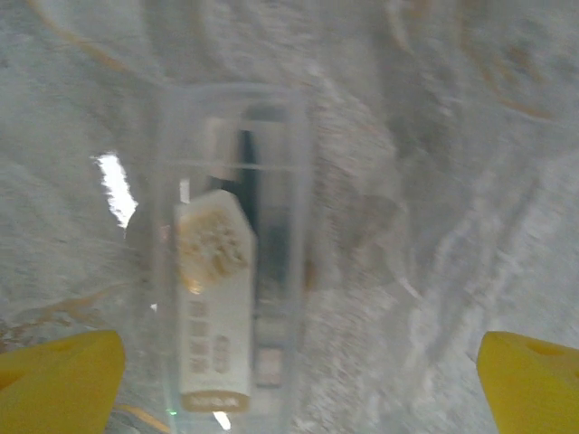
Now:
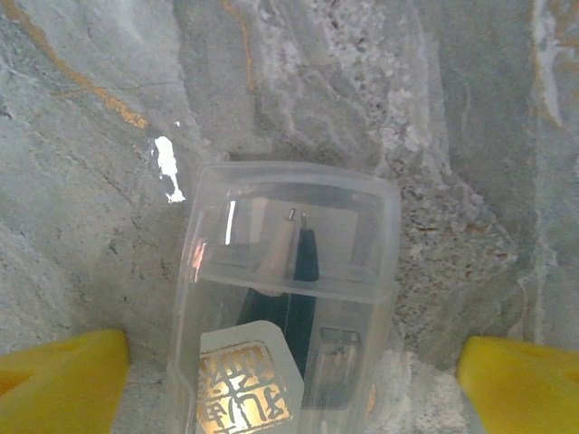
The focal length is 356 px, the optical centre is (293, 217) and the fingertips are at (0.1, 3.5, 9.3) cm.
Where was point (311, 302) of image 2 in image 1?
[254, 175]
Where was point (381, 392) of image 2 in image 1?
[317, 266]
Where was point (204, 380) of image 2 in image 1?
[181, 242]
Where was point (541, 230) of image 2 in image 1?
[409, 127]
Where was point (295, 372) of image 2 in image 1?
[249, 229]
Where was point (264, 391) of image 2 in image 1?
[227, 245]
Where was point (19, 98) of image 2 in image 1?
[18, 53]
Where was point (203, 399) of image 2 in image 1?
[181, 259]
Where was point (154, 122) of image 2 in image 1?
[127, 66]
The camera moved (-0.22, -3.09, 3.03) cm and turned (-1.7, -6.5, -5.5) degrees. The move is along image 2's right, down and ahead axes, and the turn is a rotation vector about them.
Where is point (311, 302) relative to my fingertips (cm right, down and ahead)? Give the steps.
Same point in image 1: (254, 175)
Lens distortion: small
Without the rotation = (254, 175) rotated by (1.7, 6.5, 5.5) degrees = (299, 163)
Shift in y = 163 - 302 = -139 px
Pixels from centre = 163 - 217 = -54 px
Depth = (focal length * move down - pixels from centre * move ahead) / shift = (356 * (-3.09) - (-54) * 3.03) / (-139) = (-1100.04 - (-163.62)) / (-139) = -936.42 / (-139) = 6.7 cm
Right of the camera = (x - centre x) * depth / focal length = (311 - 293) * 6.7 / 356 = 0.3 cm
Down from the camera = (y - centre y) * depth / focal length = (302 - 217) * 6.7 / 356 = 1.6 cm
From the fingertips = (right, down, depth) - fingertips = (0.3, 1.6, 6.7) - (0.1, 3.5, 9.3) = (0.2, -1.9, -2.6) cm
Would closing now pinch that exact spot? no
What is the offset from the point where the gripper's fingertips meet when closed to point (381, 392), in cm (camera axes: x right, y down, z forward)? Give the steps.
Same point in image 1: (317, 266)
Lens distortion: small
Without the rotation = (317, 266) rotated by (1.7, 6.5, 5.5) degrees = (353, 260)
Shift in y = 260 - 392 = -132 px
Pixels from centre = 260 - 217 = 43 px
Depth = (focal length * move down - pixels from centre * move ahead) / shift = (356 * (-3.09) - 43 * 3.03) / (-132) = (-1100.04 - 130.29) / (-132) = -1230.33 / (-132) = 9.3 cm
Right of the camera = (x - centre x) * depth / focal length = (381 - 293) * 9.3 / 356 = 2.3 cm
Down from the camera = (y - centre y) * depth / focal length = (392 - 217) * 9.3 / 356 = 4.6 cm
From the fingertips = (right, down, depth) - fingertips = (2.3, 4.6, 9.3) - (0.1, 3.5, 9.3) = (2.2, 1.1, 0.0) cm
Would closing now pinch that exact spot? maybe
